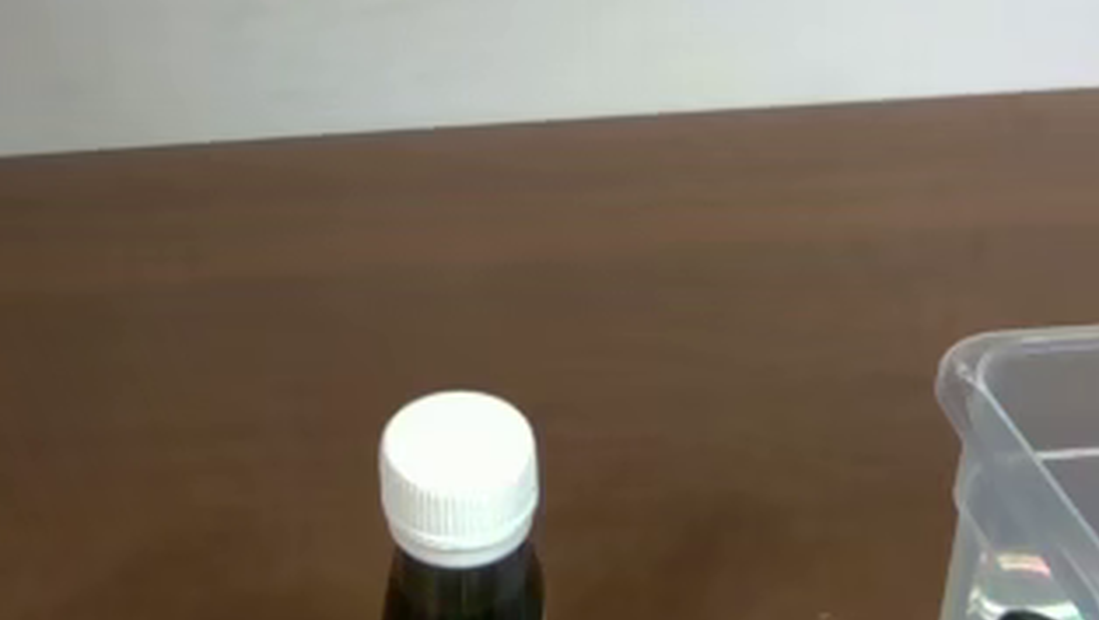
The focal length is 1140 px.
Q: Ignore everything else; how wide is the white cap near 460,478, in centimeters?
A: 2.8 cm
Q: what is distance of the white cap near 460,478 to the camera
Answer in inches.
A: 8.1 in
